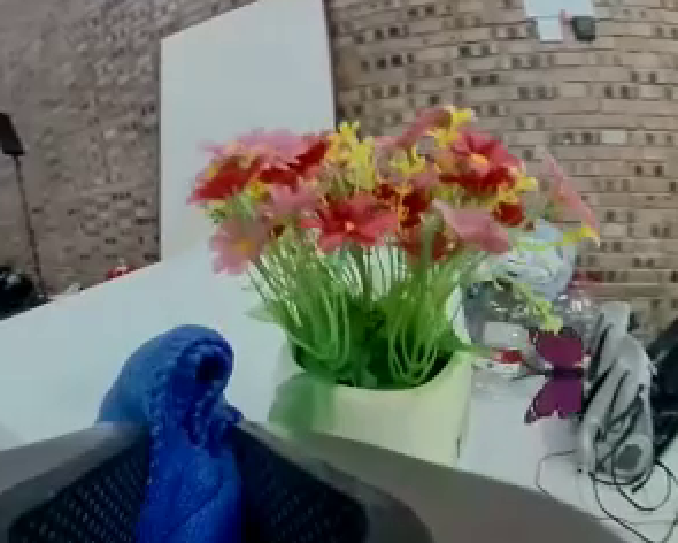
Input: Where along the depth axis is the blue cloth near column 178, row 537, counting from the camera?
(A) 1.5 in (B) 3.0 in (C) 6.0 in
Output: B
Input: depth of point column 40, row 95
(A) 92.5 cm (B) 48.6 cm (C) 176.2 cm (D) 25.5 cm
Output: C
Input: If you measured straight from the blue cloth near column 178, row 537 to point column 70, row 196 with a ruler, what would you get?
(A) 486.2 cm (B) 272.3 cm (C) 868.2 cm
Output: B
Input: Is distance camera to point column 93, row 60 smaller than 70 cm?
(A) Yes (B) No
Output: B
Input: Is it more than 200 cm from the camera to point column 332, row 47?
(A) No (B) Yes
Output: A
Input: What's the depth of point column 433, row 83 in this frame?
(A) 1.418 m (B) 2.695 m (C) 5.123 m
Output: A
